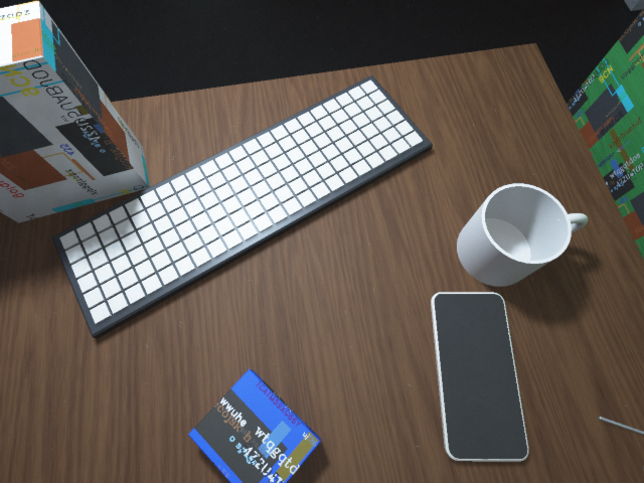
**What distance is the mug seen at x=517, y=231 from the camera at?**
46 cm

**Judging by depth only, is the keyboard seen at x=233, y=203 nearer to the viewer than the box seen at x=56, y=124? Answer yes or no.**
No

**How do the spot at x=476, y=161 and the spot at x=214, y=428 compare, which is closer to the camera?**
The spot at x=214, y=428

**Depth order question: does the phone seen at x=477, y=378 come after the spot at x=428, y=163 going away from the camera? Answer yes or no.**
No

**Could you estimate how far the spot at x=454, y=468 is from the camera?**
37 cm

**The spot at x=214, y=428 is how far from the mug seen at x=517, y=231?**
38 cm

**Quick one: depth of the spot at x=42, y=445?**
38 cm

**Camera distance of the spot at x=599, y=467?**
37 cm

